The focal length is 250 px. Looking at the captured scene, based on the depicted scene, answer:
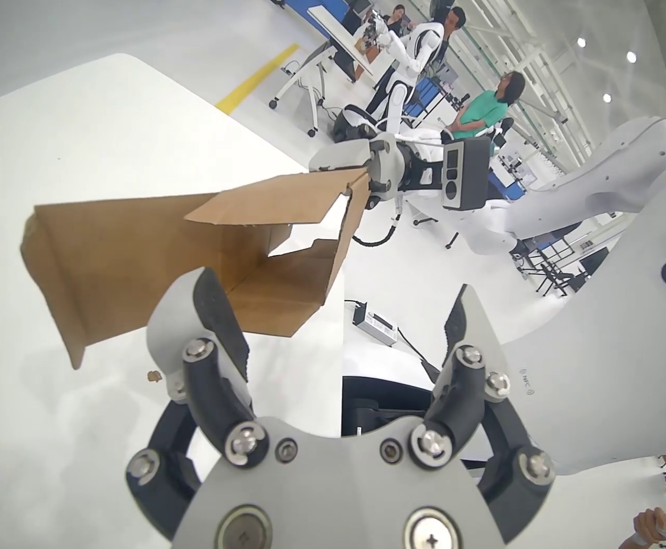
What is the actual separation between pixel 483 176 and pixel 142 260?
10.79 inches

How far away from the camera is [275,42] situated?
3053 millimetres

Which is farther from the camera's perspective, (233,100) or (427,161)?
(233,100)

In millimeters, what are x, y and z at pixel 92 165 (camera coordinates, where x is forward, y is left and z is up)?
(326, 327, 148)

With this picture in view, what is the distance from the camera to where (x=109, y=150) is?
35.2 centimetres

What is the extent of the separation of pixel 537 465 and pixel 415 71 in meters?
2.562

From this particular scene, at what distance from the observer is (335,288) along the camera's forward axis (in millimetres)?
492

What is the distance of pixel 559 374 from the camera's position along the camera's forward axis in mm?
311

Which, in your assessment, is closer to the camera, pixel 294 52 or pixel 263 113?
pixel 263 113

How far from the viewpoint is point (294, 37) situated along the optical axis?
11.724 feet

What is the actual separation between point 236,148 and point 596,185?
0.653 metres

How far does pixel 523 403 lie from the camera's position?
0.346 metres

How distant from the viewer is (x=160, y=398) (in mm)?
248

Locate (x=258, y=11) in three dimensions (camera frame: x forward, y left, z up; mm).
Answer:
(3273, 1064, 3678)

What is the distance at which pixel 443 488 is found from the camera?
4.9cm

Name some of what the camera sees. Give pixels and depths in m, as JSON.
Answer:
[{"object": "carton", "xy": [129, 251], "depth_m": 0.125}, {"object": "small cardboard scrap", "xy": [154, 375], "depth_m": 0.255}]

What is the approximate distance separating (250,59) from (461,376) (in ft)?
10.749

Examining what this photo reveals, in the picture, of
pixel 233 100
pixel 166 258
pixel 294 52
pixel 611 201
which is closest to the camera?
pixel 166 258
